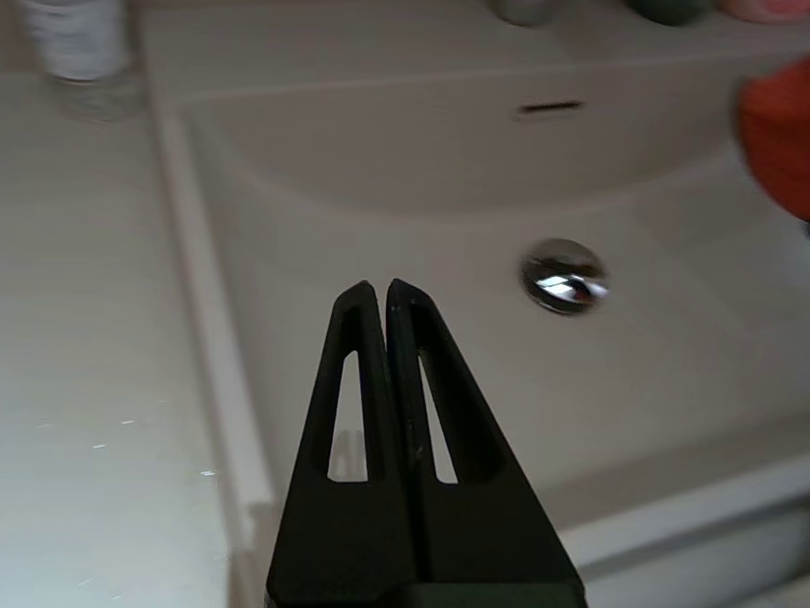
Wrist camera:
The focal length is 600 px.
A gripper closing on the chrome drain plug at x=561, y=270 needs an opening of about 6.8 cm.
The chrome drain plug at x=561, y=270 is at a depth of 47.6 cm.
